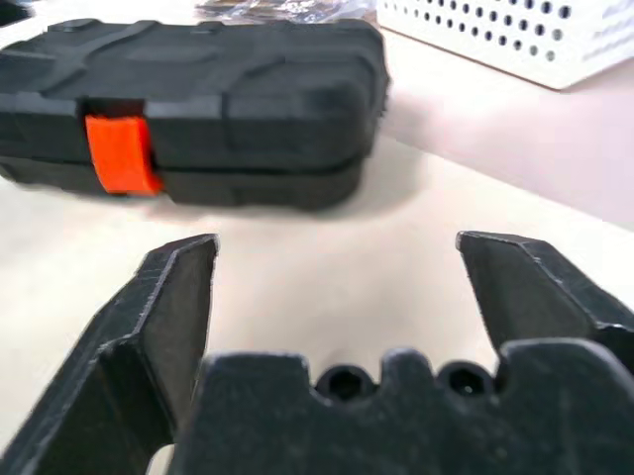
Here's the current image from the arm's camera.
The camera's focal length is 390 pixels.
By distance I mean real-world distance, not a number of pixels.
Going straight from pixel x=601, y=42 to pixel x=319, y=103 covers 9.2 in.
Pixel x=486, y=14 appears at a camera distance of 11.5 in.
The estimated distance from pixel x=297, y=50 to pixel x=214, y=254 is 5.4 in.
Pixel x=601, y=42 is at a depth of 10.4 in.
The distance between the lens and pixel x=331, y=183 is 6.8 in.
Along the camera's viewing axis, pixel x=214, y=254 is 4.1 in out.
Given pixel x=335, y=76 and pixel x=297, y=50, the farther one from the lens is pixel x=297, y=50.
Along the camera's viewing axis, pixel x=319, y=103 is 6.2 in out.
